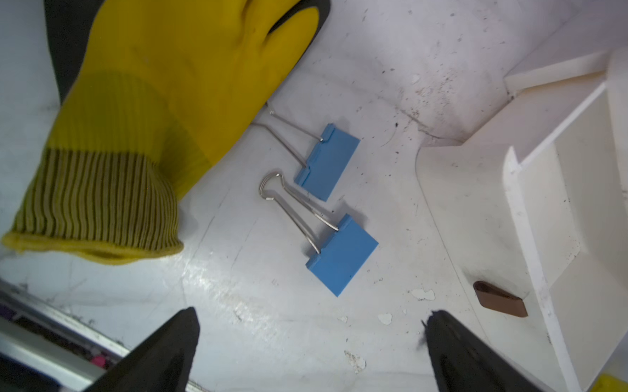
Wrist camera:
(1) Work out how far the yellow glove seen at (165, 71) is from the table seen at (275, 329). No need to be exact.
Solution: roughly 18 centimetres
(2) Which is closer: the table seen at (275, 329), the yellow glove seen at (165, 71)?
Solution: the yellow glove
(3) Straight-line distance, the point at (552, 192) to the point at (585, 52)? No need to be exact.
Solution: roughly 15 centimetres
